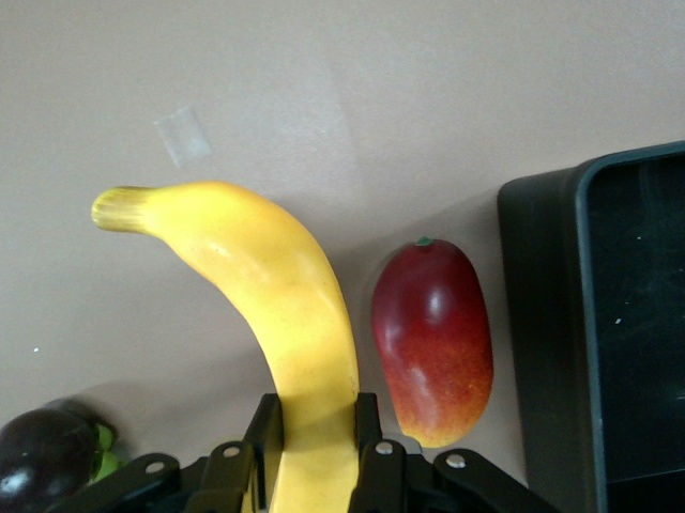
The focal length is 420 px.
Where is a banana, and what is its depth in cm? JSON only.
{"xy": [233, 235], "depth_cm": 15.1}
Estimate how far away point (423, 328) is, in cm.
20.6
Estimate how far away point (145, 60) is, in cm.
22.7
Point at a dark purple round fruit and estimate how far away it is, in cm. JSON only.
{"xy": [48, 446], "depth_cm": 22.5}
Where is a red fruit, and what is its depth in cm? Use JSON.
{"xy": [429, 315], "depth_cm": 20.5}
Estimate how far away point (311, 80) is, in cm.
23.3
